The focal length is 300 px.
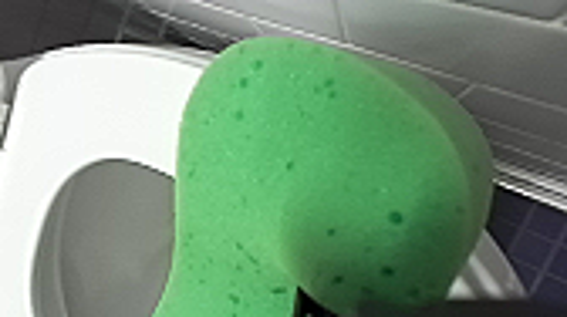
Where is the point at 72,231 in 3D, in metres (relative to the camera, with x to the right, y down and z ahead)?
(-0.197, 0.068, 0.285)

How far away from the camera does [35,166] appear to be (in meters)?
0.243

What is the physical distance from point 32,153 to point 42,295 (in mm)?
132

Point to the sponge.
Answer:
[329, 187]

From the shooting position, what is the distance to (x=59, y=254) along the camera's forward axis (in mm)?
282

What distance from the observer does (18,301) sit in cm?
26.0

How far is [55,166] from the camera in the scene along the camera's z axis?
0.780 ft

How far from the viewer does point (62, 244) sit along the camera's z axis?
0.281 meters

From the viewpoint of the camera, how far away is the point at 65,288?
29.2cm

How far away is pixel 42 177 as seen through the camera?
242mm

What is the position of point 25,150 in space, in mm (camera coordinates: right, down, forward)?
(-209, -9, 245)

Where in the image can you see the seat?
(92, 102)

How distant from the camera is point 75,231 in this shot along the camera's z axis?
0.287 metres

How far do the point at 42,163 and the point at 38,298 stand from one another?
127 mm
